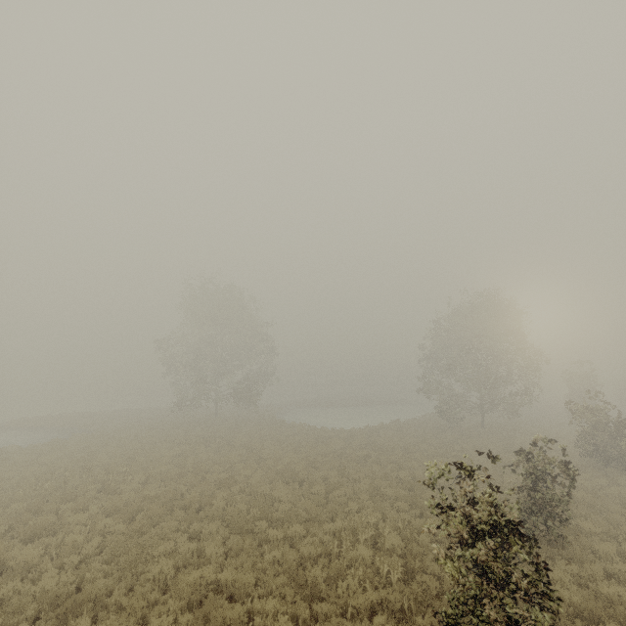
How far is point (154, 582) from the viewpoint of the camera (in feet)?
27.8

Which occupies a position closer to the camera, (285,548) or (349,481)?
(285,548)

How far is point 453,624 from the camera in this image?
538cm

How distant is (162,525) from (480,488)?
14.8 metres

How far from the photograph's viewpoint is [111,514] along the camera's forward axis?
12.8 metres

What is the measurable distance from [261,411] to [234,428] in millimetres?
15605

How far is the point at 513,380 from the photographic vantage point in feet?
108

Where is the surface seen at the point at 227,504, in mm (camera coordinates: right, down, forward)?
(-3762, 8405, 13758)

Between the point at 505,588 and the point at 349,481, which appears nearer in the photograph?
the point at 505,588

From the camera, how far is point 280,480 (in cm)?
1617

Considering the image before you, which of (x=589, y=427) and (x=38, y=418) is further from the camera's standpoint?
(x=38, y=418)

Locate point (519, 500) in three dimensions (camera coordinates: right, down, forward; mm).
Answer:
(7157, 6480, 10828)

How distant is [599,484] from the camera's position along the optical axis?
16.1 m

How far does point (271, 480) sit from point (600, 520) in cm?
1438

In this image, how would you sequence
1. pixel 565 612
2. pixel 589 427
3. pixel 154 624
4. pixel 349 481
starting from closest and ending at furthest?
pixel 154 624, pixel 565 612, pixel 349 481, pixel 589 427

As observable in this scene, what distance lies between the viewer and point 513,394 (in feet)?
99.1

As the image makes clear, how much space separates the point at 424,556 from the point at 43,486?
1703cm

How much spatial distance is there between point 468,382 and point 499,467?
13840 millimetres

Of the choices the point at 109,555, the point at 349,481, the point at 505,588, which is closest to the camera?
the point at 505,588
